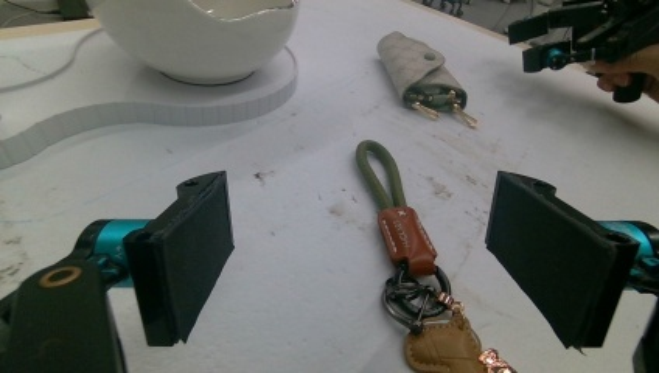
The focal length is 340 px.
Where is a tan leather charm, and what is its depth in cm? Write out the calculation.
Pixel: (407, 243)
Edges: (387, 249), (427, 235)
Span in the image = sqrt((427 - 387)**2 + (249 - 235)**2) = 42 px
Actual span ~ 2.2 cm
Depth = focal length * actual span / span in the image = 340 * 2.2 / 42 = 17.8 cm
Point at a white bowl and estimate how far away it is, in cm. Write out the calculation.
Pixel: (207, 41)
Edges: (115, 41), (286, 41)
Span in the image = 286 - 115 = 171 px
Actual span ~ 10.7 cm
Depth = focal length * actual span / span in the image = 340 * 10.7 / 171 = 21.3 cm
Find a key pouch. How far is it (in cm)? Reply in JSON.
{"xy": [429, 89], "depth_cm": 28.7}
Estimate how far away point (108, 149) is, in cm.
19.5
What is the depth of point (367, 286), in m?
0.158
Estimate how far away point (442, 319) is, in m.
0.148
